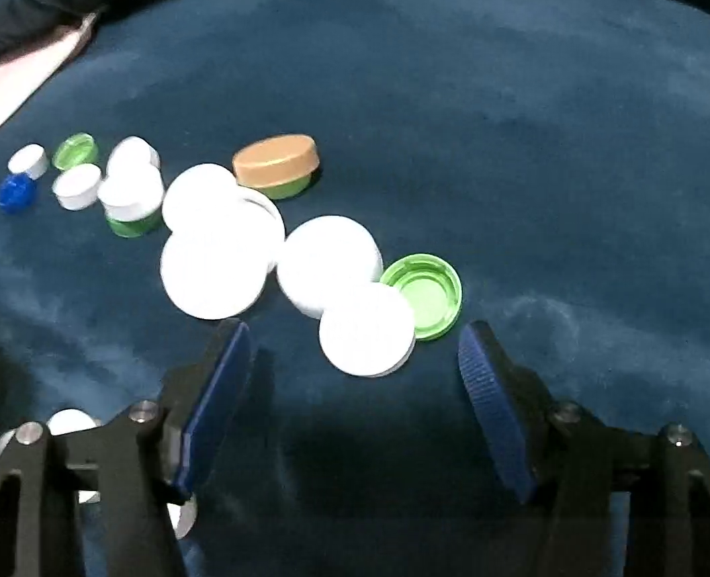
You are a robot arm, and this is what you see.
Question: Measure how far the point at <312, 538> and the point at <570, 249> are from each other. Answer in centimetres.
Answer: Approximately 14.7 cm

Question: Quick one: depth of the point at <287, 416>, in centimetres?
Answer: Approximately 13.5 cm

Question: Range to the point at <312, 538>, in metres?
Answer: Approximately 0.117 m

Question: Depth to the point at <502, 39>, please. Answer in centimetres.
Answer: Approximately 24.1 cm

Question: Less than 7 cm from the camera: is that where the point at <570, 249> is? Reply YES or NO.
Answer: NO

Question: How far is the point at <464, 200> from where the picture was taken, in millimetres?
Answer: Approximately 176 mm

